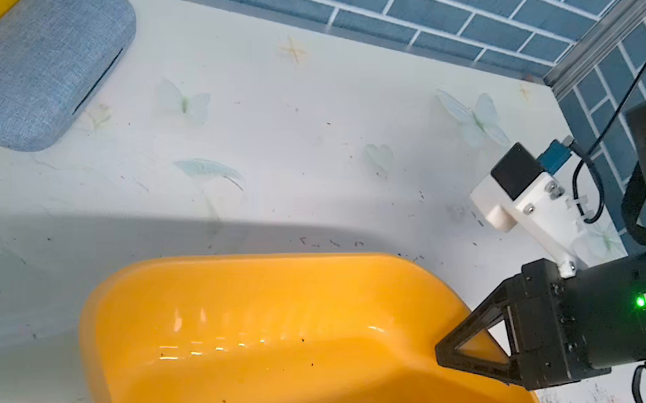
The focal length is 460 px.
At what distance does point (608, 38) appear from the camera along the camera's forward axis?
0.71 meters

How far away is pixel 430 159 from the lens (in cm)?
53.4

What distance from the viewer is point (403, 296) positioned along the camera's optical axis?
316mm

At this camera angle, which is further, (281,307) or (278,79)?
(278,79)

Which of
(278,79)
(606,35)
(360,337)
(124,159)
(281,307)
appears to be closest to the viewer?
(281,307)

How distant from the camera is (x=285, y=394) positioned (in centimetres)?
27.3

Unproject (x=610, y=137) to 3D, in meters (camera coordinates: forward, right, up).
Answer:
(0.704, 0.447, 0.089)

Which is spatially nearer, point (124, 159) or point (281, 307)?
point (281, 307)

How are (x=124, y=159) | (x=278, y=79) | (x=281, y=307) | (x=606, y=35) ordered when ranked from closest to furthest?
(x=281, y=307) < (x=124, y=159) < (x=278, y=79) < (x=606, y=35)

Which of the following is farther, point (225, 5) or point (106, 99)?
point (225, 5)

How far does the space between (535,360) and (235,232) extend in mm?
244

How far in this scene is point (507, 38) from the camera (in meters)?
0.70

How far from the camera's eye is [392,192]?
48.1 cm

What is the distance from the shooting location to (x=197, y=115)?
42.8 cm

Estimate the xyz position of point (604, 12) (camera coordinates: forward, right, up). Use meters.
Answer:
(0.712, 0.421, 0.256)

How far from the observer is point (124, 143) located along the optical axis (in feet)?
1.26

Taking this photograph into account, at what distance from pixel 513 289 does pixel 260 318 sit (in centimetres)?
15.2

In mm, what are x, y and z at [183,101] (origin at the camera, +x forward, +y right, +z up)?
(429, -116, 73)

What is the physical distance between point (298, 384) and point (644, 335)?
0.647 feet

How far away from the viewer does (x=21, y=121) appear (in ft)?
1.08

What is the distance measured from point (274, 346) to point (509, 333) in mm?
147

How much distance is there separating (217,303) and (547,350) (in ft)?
0.60

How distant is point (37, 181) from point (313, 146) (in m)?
0.23
